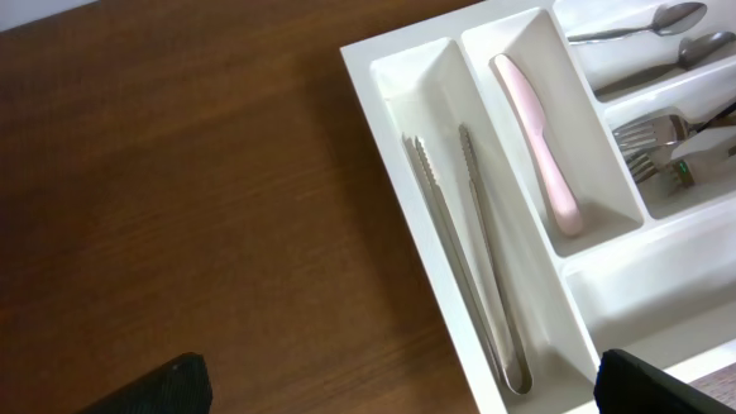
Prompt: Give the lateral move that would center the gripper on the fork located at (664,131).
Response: It's 23.1 centimeters right.

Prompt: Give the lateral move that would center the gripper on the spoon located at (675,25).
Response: It's 25.5 centimeters right.

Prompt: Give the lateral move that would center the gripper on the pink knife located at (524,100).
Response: It's 10.7 centimeters right.

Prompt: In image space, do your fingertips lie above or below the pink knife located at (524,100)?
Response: In the image, the fingertips are below the pink knife located at (524,100).

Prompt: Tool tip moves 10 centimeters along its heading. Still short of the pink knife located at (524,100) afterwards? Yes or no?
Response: yes

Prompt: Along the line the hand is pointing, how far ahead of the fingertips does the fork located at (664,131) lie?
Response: Roughly 29.5 centimeters.

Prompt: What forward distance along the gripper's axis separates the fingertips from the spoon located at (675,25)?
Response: About 36.0 centimeters.

